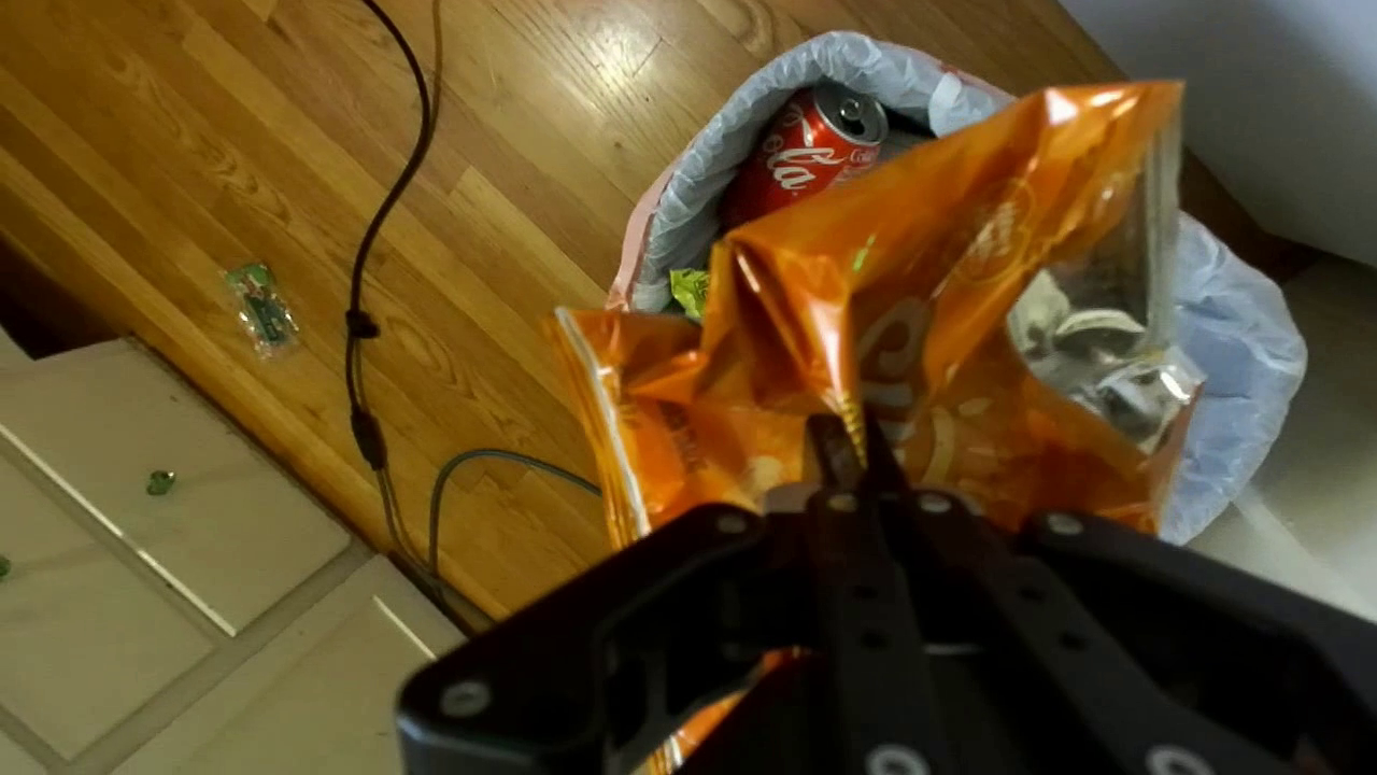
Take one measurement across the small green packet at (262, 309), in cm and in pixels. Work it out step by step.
Actual size ≈ 13.3 cm
Endpoints: (241, 267), (282, 350)
Size in the image = √((282 - 241)² + (350 - 267)²) = 93 px
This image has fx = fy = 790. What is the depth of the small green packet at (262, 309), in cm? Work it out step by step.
Depth = focal length · actual size / size in the image = 790 · 13.3 / 93 = 113.0 cm
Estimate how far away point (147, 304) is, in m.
1.233
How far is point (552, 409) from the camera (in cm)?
112.4
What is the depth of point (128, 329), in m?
1.259
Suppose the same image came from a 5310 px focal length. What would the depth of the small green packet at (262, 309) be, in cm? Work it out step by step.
Depth = focal length · actual size / size in the image = 5310 · 13.3 / 93 = 759.4 cm
